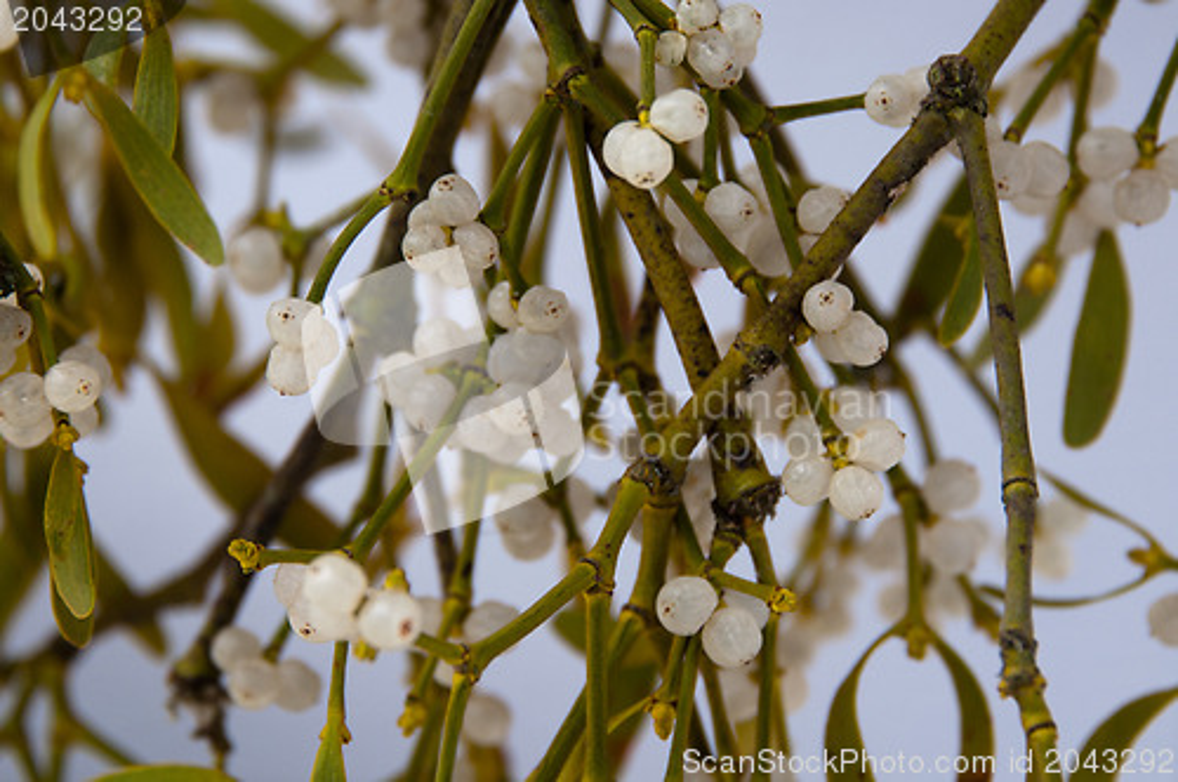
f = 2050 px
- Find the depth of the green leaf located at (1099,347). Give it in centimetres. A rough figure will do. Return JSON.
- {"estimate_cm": 38}
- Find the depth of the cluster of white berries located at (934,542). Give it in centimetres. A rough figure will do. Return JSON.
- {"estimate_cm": 38}
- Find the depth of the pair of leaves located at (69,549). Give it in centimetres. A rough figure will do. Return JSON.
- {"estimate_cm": 31}
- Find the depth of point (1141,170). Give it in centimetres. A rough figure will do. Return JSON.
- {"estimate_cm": 38}
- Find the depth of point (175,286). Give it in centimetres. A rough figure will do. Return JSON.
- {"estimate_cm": 46}
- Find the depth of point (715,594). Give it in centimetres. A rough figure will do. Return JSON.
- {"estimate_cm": 30}
